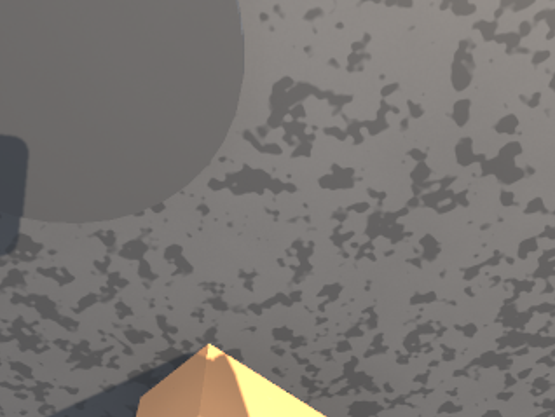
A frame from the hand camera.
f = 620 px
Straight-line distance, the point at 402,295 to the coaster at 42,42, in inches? 4.7 in
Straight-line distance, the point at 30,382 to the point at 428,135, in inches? 6.1 in
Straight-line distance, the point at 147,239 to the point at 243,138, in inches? 1.7 in
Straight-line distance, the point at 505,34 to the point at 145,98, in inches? 3.3 in
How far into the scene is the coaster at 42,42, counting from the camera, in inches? 5.5 in
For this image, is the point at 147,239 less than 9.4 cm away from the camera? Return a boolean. False
